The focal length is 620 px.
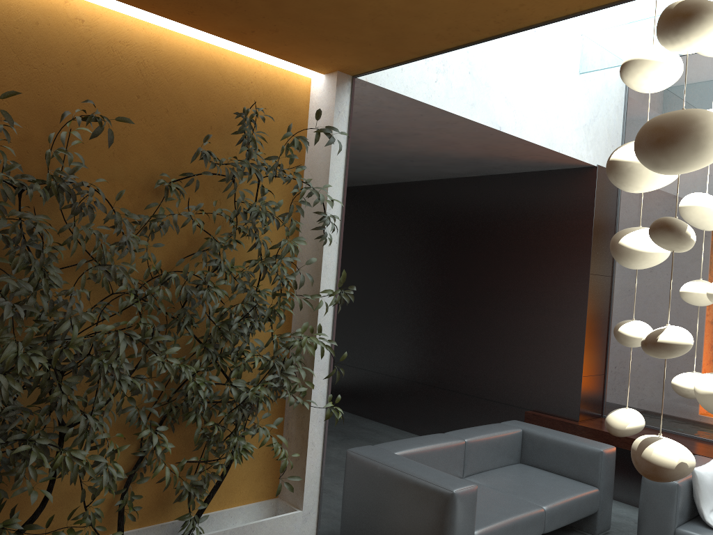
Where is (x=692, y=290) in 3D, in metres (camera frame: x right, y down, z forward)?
(0.76, 0.05, 1.39)

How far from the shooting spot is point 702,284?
4.55 feet

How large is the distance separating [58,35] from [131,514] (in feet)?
7.65

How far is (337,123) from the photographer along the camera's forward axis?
12.0ft

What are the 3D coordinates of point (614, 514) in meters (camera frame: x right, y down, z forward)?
(2.13, 2.04, 5.11)

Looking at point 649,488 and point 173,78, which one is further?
point 649,488

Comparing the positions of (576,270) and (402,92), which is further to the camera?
(576,270)

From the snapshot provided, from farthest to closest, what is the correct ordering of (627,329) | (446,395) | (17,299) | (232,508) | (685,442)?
(446,395) > (685,442) > (232,508) > (17,299) > (627,329)

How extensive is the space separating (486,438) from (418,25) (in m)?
3.12

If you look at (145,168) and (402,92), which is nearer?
(145,168)

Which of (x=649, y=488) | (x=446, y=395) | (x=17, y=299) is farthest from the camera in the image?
(x=446, y=395)

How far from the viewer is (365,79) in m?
3.81

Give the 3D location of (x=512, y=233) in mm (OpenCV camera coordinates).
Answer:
(1624, -358, 6417)

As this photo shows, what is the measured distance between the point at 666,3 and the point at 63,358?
16.1ft

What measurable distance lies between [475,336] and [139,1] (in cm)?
486

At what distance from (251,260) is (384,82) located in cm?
146

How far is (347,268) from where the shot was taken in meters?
8.30

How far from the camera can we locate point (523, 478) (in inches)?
181

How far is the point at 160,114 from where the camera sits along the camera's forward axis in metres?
3.20

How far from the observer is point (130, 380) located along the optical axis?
2.69 metres

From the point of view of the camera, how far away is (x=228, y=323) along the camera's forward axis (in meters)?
3.22

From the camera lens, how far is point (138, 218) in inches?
111

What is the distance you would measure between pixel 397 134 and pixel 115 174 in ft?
8.73
